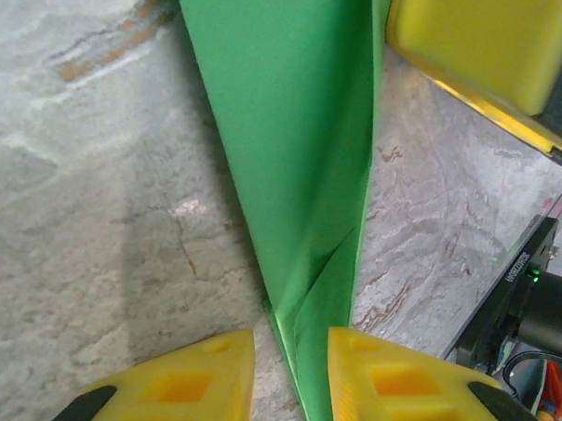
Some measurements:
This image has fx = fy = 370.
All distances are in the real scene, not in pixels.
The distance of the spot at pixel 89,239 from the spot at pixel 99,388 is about 1.0in.
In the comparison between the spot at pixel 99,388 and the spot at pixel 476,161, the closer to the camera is the spot at pixel 99,388.
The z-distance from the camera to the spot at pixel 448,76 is 3.3in.
